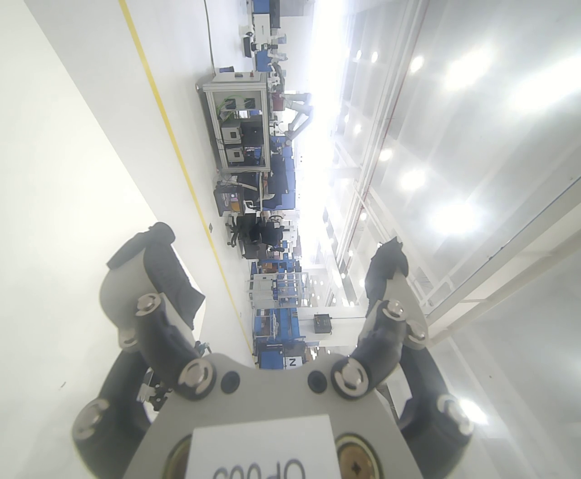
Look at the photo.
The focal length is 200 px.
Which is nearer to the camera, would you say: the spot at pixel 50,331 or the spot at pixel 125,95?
spot at pixel 50,331

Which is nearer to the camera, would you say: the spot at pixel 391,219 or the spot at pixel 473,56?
spot at pixel 473,56

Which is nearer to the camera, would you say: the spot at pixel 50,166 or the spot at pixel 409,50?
spot at pixel 50,166

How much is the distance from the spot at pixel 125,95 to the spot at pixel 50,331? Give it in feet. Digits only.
5.7

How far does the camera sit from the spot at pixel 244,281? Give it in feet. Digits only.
16.6

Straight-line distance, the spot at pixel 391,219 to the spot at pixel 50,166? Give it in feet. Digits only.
19.5

